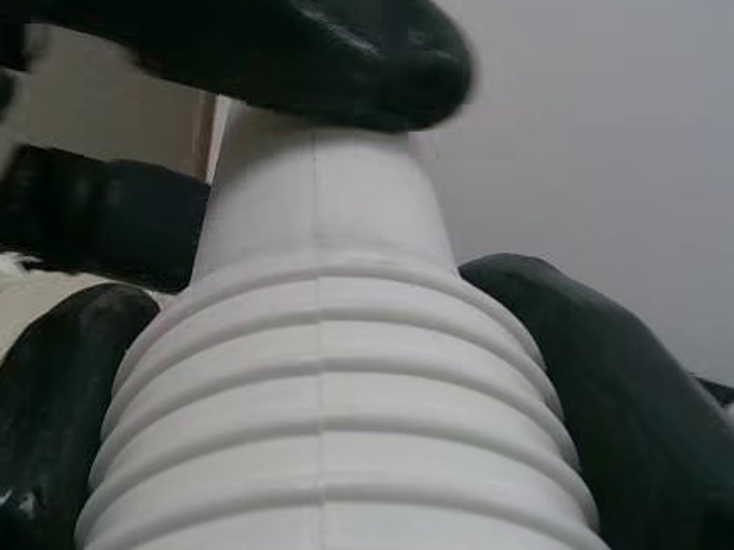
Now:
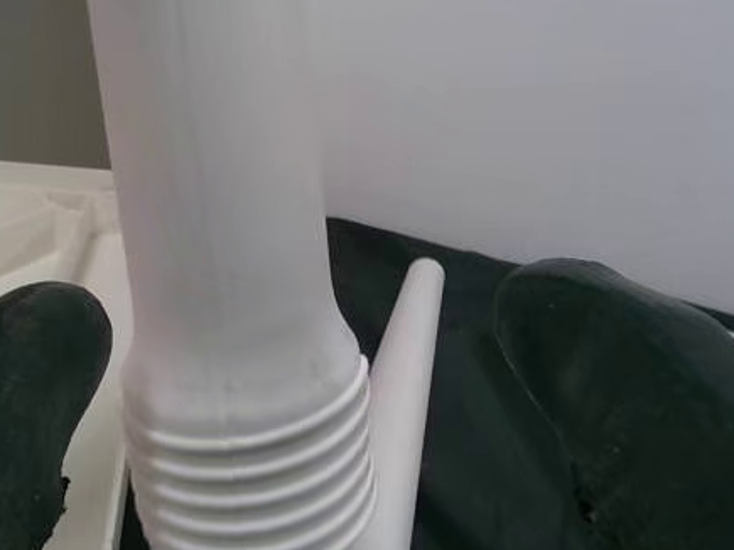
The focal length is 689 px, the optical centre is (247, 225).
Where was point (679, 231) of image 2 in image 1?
[724, 324]
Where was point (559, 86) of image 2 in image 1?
[601, 178]
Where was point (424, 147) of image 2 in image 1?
[470, 230]
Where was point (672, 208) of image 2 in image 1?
[716, 300]
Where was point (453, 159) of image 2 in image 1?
[498, 243]
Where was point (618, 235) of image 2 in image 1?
[662, 324]
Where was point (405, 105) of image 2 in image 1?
[453, 190]
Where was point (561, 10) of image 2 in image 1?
[601, 109]
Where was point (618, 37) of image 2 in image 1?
[657, 135]
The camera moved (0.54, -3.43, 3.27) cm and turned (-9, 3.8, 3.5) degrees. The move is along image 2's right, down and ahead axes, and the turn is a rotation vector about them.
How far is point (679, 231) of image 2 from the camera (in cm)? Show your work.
Match in image 1: (724, 324)
Lens distortion: small
Corrected for the turn = (724, 324) rotated by (9, -3.8, -3.5) degrees = (658, 187)
Shift in y = 187 - 231 = -44 px
Pixels from centre = 187 - 225 = -38 px
Depth = (focal length * move down - pixels from centre * move ahead) / shift = (689 * (-3.43) - (-38) * 3.27) / (-44) = (-2363.27 - (-124.26)) / (-44) = -2239.01 / (-44) = 50.9 cm
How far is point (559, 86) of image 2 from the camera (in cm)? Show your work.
Match in image 1: (601, 178)
Lens distortion: small
Corrected for the turn = (601, 178) rotated by (9, -3.8, -3.5) degrees = (546, 50)
Shift in y = 50 - 86 = -36 px
Pixels from centre = 50 - 225 = -175 px
Depth = (focal length * move down - pixels from centre * move ahead) / shift = (689 * (-3.43) - (-175) * 3.27) / (-36) = (-2363.27 - (-572.25)) / (-36) = -1791.02 / (-36) = 49.8 cm
